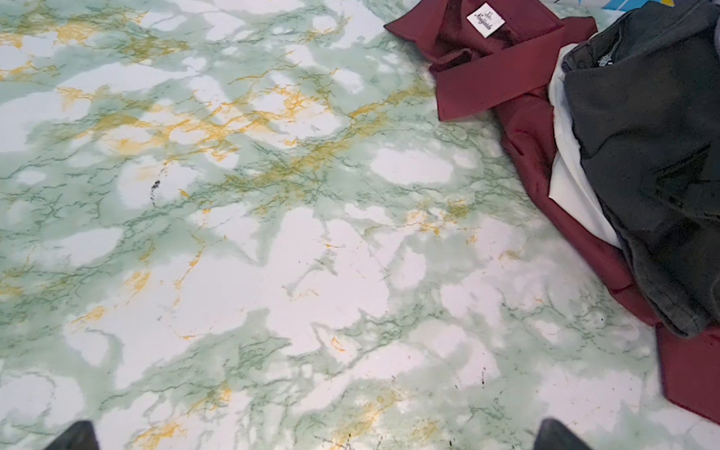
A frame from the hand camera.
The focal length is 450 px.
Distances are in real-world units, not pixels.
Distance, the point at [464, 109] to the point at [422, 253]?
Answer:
around 161 millimeters
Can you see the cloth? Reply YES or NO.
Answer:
YES
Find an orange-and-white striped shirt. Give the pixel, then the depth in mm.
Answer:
not in the image
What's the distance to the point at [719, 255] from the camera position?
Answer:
around 422 millimeters
